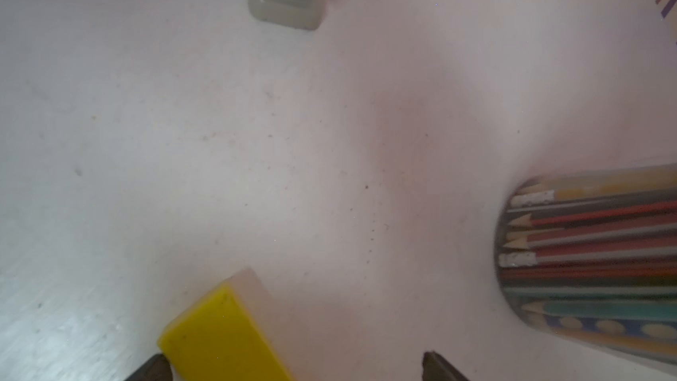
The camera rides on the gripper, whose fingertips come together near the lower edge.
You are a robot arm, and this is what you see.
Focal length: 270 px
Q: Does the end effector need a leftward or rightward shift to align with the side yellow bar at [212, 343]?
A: left
